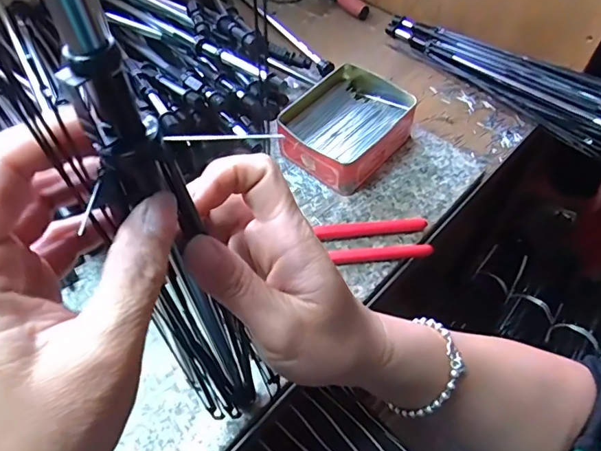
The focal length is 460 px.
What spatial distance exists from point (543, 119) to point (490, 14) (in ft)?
0.526

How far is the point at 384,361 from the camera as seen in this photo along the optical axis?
8.87 inches

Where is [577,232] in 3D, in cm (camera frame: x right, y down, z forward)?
(80.2, 1.9, 133.5)

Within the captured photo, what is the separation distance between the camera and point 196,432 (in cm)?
35.1

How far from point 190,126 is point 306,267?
0.299m

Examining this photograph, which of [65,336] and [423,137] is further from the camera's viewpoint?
[423,137]

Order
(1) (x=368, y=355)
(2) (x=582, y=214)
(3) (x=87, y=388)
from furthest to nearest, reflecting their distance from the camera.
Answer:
(2) (x=582, y=214) → (1) (x=368, y=355) → (3) (x=87, y=388)

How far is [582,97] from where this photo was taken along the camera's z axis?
485 millimetres

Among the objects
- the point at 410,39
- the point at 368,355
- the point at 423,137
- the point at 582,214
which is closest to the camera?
the point at 368,355

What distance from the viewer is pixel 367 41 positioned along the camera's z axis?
64.7 cm

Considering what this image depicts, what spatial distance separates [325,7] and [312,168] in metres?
0.344

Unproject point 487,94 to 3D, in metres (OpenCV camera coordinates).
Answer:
(0.224, -0.157, 0.554)

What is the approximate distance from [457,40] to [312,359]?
0.509 m

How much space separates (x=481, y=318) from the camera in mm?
1003

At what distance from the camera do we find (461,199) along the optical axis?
0.459 meters

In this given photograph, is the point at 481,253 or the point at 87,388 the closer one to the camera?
the point at 87,388

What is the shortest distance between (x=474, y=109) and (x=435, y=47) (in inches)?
3.88

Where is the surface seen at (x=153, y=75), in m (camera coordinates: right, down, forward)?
(-0.144, -0.147, 0.453)

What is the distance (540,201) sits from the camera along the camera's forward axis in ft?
4.287

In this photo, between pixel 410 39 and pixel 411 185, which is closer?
pixel 411 185

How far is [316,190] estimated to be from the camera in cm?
46.9

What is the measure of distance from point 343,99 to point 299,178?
0.108 meters

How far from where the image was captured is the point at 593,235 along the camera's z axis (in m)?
1.324
